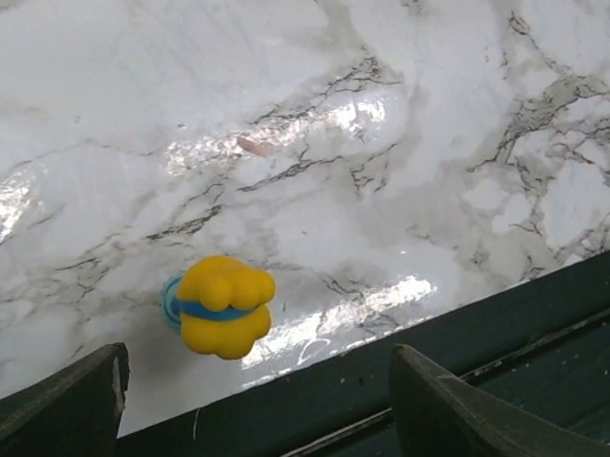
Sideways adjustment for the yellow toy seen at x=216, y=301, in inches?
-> 0.4 in to the left.
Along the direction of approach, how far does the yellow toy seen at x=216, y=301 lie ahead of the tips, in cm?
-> 1.3 cm.
